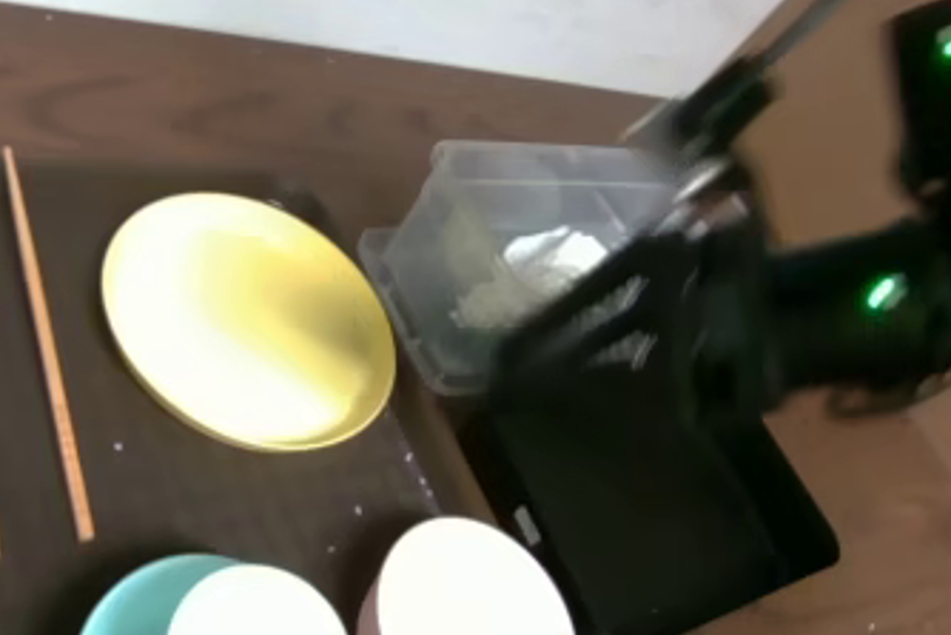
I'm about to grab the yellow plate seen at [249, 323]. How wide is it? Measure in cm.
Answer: I'd put it at 18.1 centimetres.
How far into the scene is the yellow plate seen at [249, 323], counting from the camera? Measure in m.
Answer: I'd estimate 0.560 metres.
